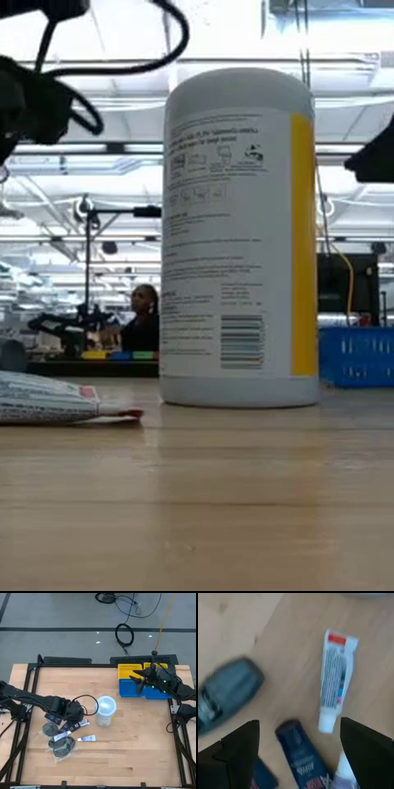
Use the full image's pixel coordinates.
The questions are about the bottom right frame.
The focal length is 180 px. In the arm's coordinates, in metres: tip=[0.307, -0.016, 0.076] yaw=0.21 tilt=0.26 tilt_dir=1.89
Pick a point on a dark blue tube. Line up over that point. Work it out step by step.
Dark blue tube: at (301, 755)
Going straight down, the gripper lands at: (294, 702)
Error right in the image ≈ 0.007 m
Error up in the image ≈ -0.050 m
Image right, in the arm's axes = (cos(yaw), sin(yaw)) = (cos(0.21), sin(0.21)) = (0.978, 0.208)
Image up, in the arm's axes = (-sin(yaw), cos(yaw)) = (-0.208, 0.978)
Move = error right * image right + error up * image up = 0.007 * (0.978, 0.208) + (-0.050) * (-0.208, 0.978) = (0.017, -0.047) m
New position = tip + move = (0.307, -0.016) + (0.017, -0.047) = (0.324, -0.063) m
Distance to move = sqrt(0.017^2 + (-0.047)^2) = 0.050 m
Lined up before the move (within 0.02 m)? 0.050 >= 0.02, so no
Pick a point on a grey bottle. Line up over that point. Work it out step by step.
Grey bottle: at (219, 697)
Going straight down, the gripper lands at: (294, 702)
Error right in the image ≈ -0.069 m
Error up in the image ≈ 0.011 m
Image right, in the arm's axes = (cos(yaw), sin(yaw)) = (cos(0.21), sin(0.21)) = (0.978, 0.208)
Image up, in the arm's axes = (-sin(yaw), cos(yaw)) = (-0.208, 0.978)
Move = error right * image right + error up * image up = -0.069 * (0.978, 0.208) + 0.011 * (-0.208, 0.978) = (-0.070, -0.004) m
New position = tip + move = (0.307, -0.016) + (-0.070, -0.004) = (0.237, -0.020) m
Distance to move = sqrt((-0.070)^2 + (-0.004)^2) = 0.070 m
Lined up before the move (within 0.02 m)? 0.070 >= 0.02, so no
